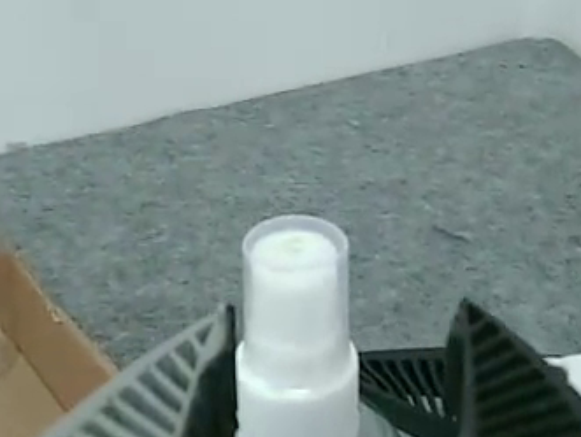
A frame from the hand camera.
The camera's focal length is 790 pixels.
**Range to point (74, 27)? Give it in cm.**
It's about 52.4 cm away.

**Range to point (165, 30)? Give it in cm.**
It's about 56.6 cm away.

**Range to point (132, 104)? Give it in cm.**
It's about 58.1 cm away.

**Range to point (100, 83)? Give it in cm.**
It's about 55.7 cm away.

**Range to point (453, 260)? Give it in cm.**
It's about 48.0 cm away.

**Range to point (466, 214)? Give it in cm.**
It's about 52.4 cm away.

